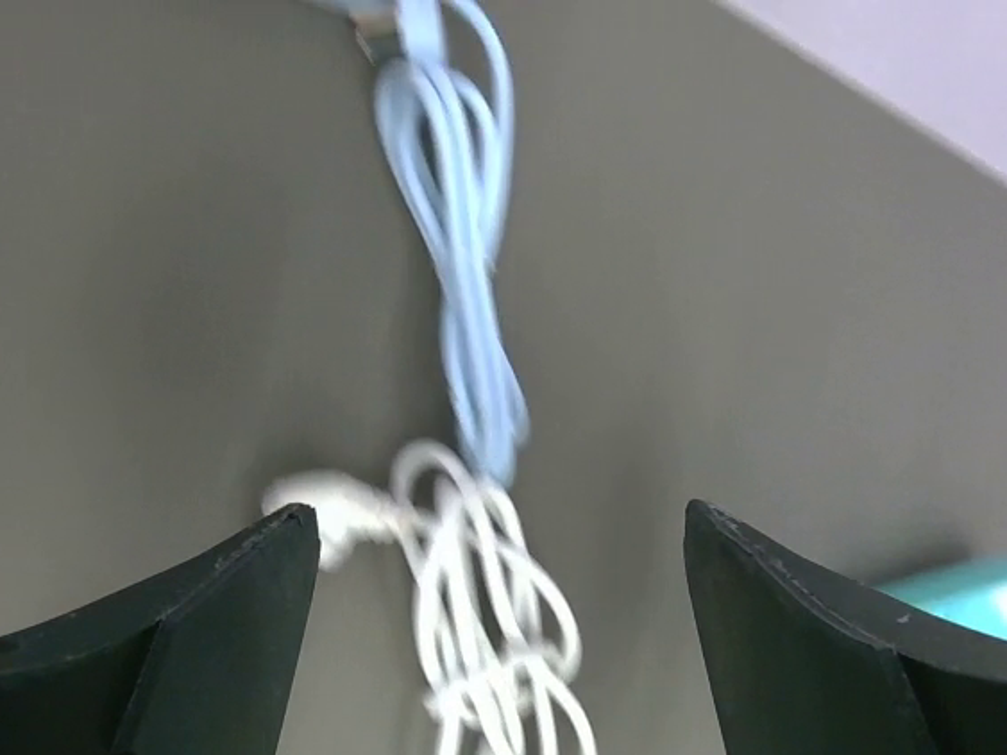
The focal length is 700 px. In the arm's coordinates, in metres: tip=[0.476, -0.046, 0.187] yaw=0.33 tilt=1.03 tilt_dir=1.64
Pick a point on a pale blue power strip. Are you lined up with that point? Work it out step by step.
Pale blue power strip: pixel (1004, 598)
Where the gripper would land if lowered straight down: (362, 512)
Offset right in the picture ≈ 0.360 m
Offset up in the picture ≈ -0.050 m
Picture right, in the arm's axes = (cos(yaw), sin(yaw)) = (cos(0.33), sin(0.33)) = (0.946, 0.324)
Picture up, in the arm's axes = (-sin(yaw), cos(yaw)) = (-0.324, 0.946)
Move = offset right × picture right + offset up × picture up = 0.360 × (0.946, 0.324) + (-0.050) × (-0.324, 0.946) = (0.357, 0.069) m
Goal = tip + move = (0.476, -0.046) + (0.357, 0.069) = (0.833, 0.023) m
Distance to move = √(0.357² + 0.069²) = 0.364 m
Lined up (within 0.02 m)? 0.364 ≥ 0.02, so no
